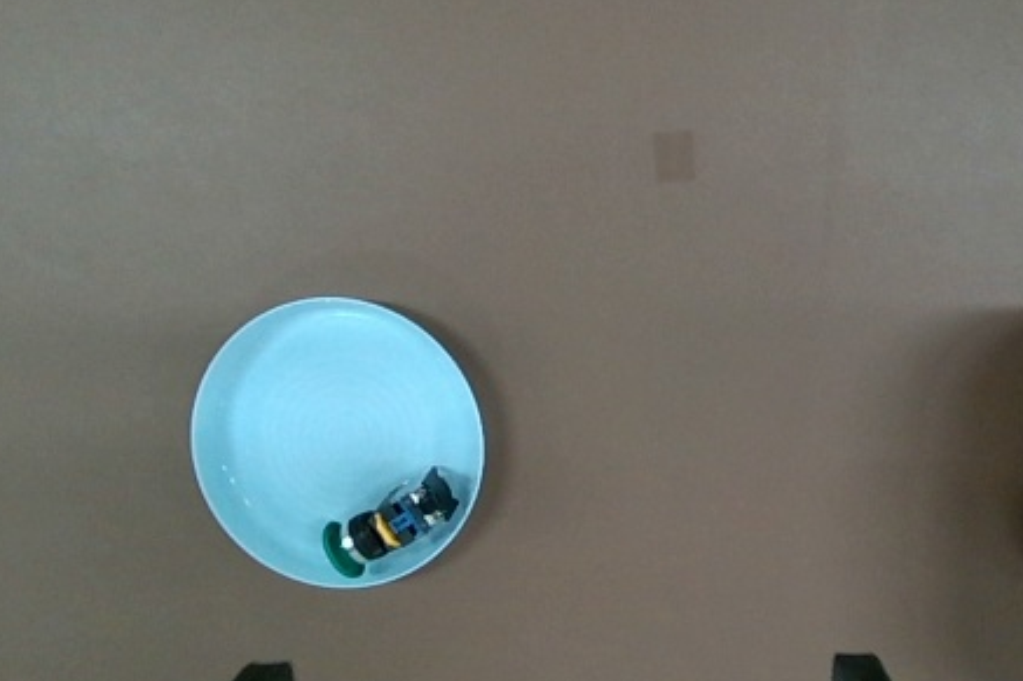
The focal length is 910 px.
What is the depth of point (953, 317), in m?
0.552
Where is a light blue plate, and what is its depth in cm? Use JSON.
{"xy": [326, 406], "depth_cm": 57.6}
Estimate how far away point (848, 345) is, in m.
0.557
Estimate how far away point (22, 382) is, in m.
0.586
